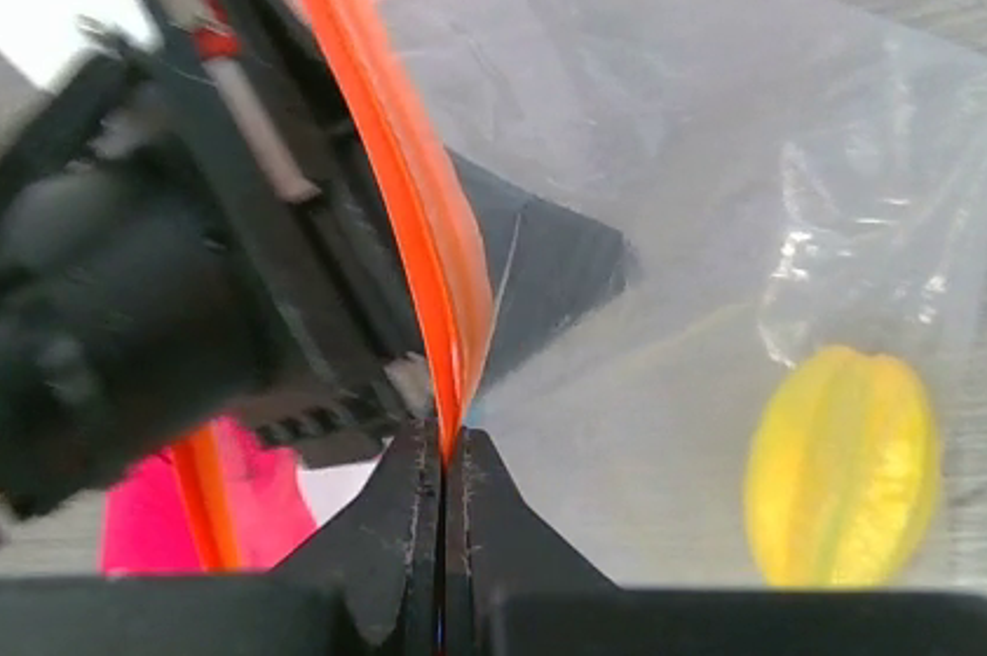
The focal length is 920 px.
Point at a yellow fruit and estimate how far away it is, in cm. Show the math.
Position in the image: (845, 465)
Edge pixels: (749, 467), (938, 467)
Apparent size = 938 - 749 = 189 px
Physical size: about 7.2 cm
Distance from the camera = focal length * physical size / apparent size = 920 * 7.2 / 189 = 35.0 cm
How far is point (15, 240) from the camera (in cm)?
16.1
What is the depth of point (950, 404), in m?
0.35
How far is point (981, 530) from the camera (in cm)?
34.4
